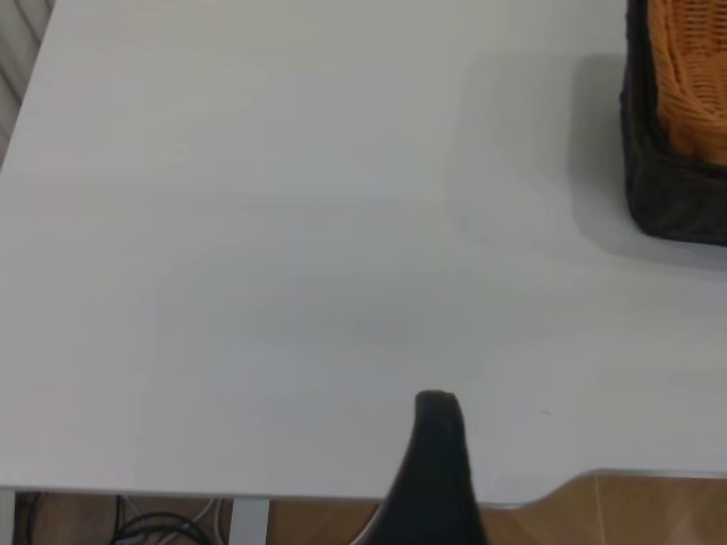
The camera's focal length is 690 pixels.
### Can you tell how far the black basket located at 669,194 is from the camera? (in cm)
I'd say 48.0 centimetres.

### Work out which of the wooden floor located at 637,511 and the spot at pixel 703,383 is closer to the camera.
Looks like the spot at pixel 703,383.

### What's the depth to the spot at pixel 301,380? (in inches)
Roughly 18.9 inches from the viewpoint.

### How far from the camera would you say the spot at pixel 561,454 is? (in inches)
18.2 inches, roughly.

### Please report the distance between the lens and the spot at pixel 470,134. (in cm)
Estimated at 57.7 centimetres.

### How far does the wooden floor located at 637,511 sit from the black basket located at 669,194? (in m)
Best guess: 0.711 metres.

